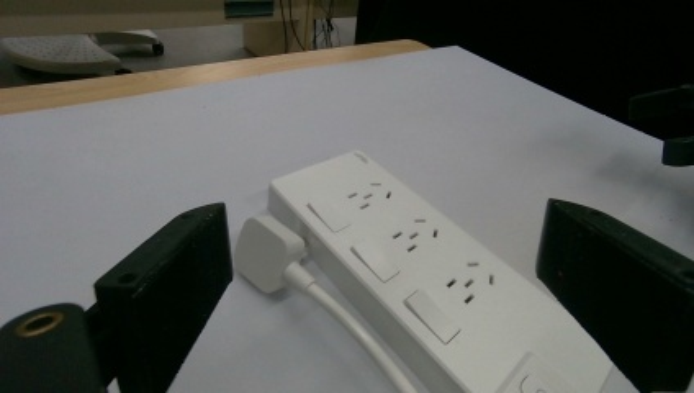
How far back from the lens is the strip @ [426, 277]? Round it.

20 centimetres

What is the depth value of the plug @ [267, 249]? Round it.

19 centimetres

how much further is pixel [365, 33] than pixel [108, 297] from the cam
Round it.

135 centimetres

